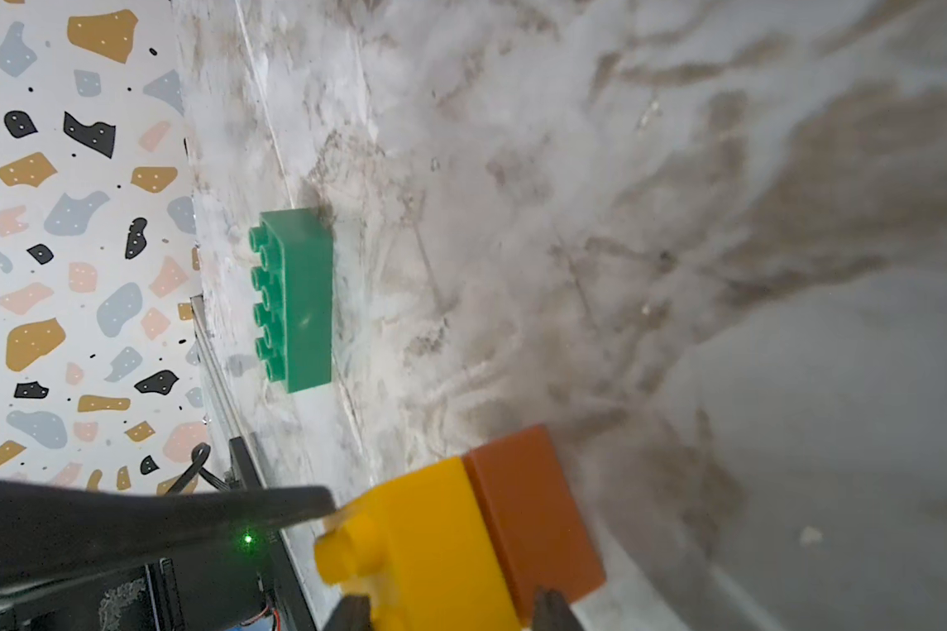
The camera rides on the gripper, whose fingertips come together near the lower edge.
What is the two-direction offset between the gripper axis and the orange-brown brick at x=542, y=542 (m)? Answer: 0.016 m right and 0.002 m up in the end effector's frame.
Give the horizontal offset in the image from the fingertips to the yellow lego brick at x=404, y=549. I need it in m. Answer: Best guess: 0.010 m left.
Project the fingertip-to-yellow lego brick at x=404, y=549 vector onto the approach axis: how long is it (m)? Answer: Close to 0.005 m.
